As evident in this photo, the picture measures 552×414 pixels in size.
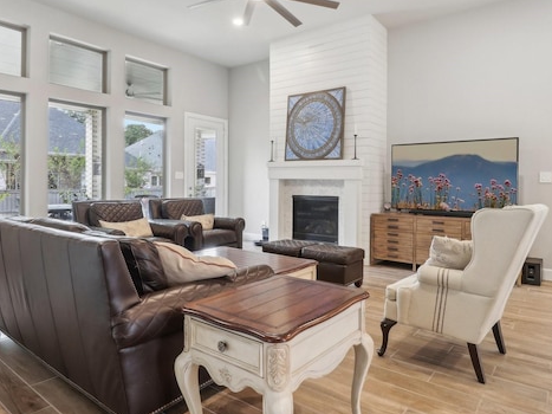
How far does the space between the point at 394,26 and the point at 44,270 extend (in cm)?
539

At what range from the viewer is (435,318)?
2.22 metres

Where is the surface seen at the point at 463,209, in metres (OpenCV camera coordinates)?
(2.45, 0.04, 4.68)

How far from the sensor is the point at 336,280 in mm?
3728

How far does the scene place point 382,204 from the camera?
5.55 metres

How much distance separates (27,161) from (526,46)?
6.60 metres

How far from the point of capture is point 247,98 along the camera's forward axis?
25.3 ft

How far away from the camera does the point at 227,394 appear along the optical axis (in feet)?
6.68

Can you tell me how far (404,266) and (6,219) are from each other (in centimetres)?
442

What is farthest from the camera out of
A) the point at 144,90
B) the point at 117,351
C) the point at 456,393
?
the point at 144,90

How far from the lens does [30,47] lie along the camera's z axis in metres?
5.38

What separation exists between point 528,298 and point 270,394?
3476 millimetres

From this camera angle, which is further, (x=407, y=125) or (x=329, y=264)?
(x=407, y=125)

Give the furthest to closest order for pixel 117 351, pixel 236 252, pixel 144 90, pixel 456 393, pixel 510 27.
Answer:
pixel 144 90 → pixel 510 27 → pixel 236 252 → pixel 456 393 → pixel 117 351

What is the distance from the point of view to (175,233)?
191 inches

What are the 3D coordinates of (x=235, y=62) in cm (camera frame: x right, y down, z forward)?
(-76, -285, 759)

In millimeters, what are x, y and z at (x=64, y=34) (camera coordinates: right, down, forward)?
(-2932, -2409, 5659)

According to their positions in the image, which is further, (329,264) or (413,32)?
(413,32)

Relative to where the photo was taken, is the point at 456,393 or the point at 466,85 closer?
the point at 456,393

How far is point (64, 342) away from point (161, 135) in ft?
18.4

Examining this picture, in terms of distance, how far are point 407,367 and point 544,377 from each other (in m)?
0.78

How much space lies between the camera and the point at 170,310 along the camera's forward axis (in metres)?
1.73

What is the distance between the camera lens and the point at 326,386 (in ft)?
6.82
